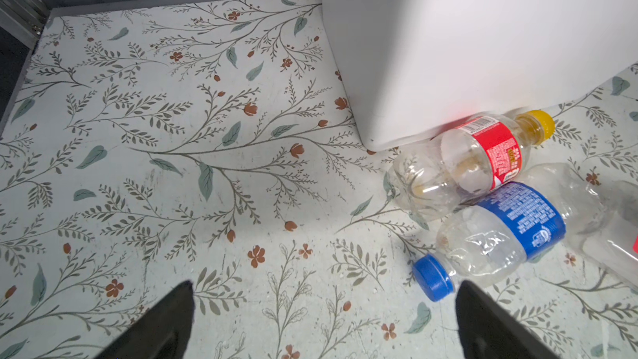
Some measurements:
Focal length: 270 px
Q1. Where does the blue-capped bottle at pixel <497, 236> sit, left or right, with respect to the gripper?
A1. From what I can see, right.

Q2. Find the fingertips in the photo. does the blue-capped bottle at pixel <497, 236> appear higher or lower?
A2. In the photo, the blue-capped bottle at pixel <497, 236> appears higher than the fingertips.

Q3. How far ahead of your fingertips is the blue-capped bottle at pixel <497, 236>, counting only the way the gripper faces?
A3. The blue-capped bottle at pixel <497, 236>: 8.8 cm.

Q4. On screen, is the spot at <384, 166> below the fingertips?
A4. No.

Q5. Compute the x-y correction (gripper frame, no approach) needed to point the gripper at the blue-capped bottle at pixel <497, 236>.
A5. Shift 13.4 cm right and 6.0 cm down.

